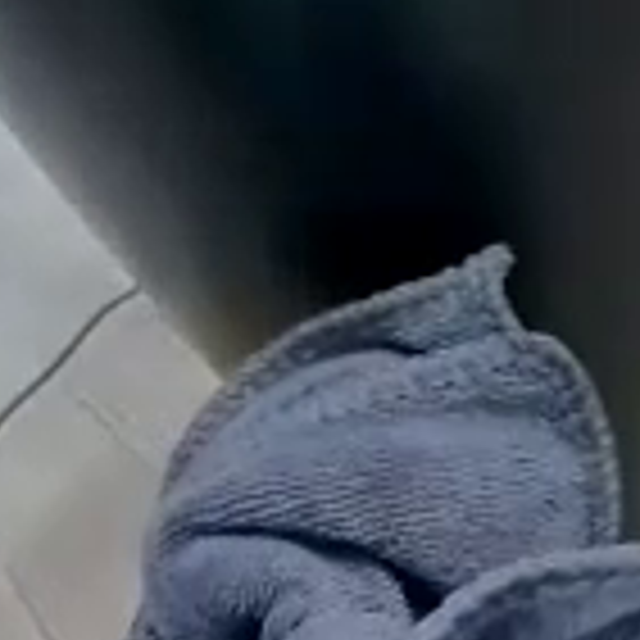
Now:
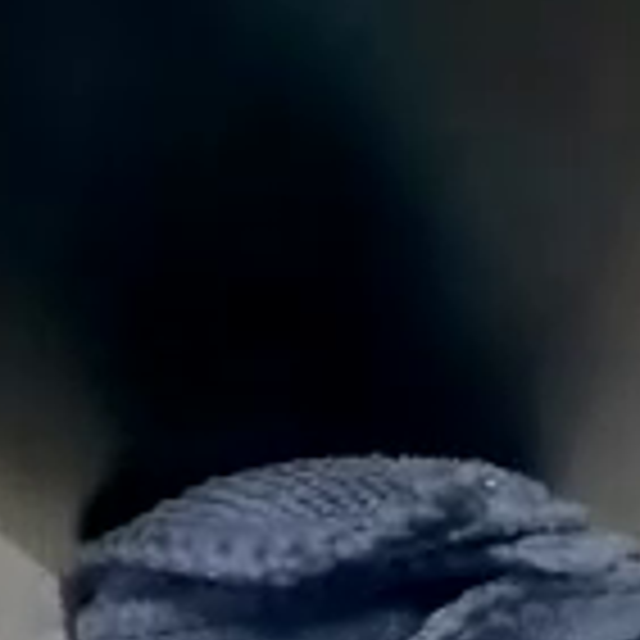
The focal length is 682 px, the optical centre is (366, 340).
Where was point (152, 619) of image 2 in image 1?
moved
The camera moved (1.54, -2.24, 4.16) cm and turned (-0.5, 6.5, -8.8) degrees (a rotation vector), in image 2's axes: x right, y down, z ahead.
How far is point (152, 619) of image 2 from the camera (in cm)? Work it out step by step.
Match in image 1: it moved, so can't triangulate
Estimated depth ≈ 9.3 cm
